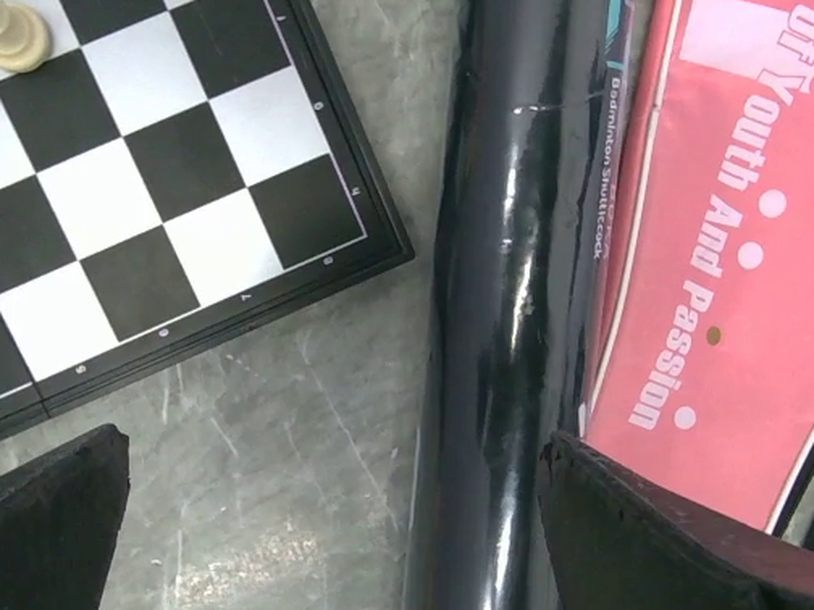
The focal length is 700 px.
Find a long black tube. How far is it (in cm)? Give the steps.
Location: (541, 58)
Edges: (432, 340), (587, 357)
Span in pixels = √((587 - 432)² + (357 - 340)²) = 156 px
Actual span ≈ 5.8 cm
Distance = focal length · actual span / span in pixels = 700 · 5.8 / 156 = 26.0 cm
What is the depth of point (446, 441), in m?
0.26
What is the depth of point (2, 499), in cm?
9.9
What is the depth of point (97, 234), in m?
0.27
